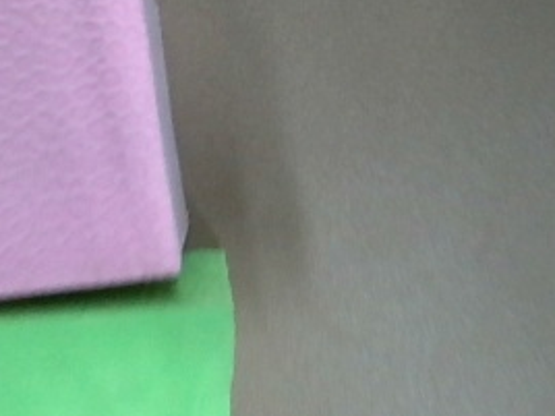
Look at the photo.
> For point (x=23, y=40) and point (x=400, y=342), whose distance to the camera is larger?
Point (x=400, y=342)
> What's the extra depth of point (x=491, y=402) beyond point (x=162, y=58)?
3.4 cm
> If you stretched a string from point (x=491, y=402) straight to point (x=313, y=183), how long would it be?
8.0 cm
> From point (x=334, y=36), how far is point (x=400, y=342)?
8.6 cm
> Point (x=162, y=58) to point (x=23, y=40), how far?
5.5 cm
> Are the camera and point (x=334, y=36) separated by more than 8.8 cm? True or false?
True
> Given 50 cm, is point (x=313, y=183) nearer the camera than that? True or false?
True
